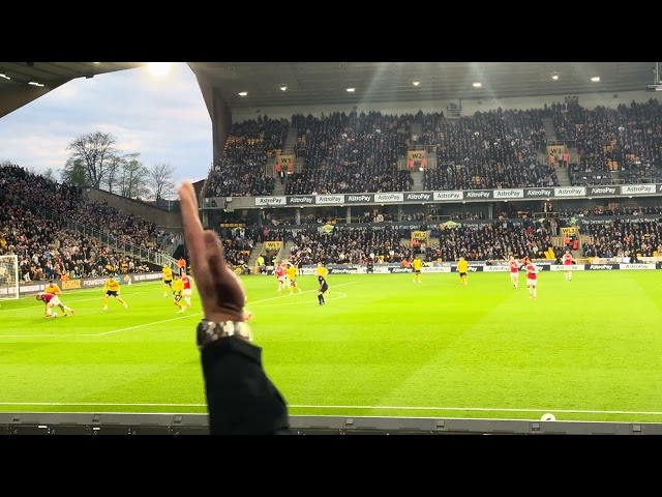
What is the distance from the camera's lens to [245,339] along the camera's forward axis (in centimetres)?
328

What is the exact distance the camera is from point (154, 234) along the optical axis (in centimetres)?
4244

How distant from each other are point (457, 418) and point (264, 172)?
44056 mm

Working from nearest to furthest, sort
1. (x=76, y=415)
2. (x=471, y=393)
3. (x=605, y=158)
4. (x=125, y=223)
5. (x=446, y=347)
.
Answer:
(x=76, y=415) → (x=471, y=393) → (x=446, y=347) → (x=125, y=223) → (x=605, y=158)

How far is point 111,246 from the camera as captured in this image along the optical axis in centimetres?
4375

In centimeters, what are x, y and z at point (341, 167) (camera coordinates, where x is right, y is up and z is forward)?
(78, 583, 5456)

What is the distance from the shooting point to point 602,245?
1902 inches

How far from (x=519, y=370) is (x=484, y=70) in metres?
36.6

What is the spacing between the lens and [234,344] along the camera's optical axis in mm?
3248

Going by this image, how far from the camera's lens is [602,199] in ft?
164

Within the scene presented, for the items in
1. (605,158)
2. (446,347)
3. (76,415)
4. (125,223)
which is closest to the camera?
(76,415)

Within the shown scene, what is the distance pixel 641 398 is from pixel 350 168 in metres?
43.2

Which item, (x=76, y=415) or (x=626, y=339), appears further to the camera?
(x=626, y=339)

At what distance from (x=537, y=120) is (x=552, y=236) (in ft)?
34.4

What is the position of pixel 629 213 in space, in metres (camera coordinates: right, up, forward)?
(19.36, 2.25, 49.28)

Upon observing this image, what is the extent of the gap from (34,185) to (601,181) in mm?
35772

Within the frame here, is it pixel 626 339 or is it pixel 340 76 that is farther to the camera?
pixel 340 76

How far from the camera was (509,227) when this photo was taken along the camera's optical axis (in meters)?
48.7

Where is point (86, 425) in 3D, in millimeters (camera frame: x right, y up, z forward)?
(-3315, -2390, 10297)

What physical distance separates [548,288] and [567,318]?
10907mm

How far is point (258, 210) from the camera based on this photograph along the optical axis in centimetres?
4831

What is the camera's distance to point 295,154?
5556 centimetres

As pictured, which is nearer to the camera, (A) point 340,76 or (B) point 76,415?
(B) point 76,415
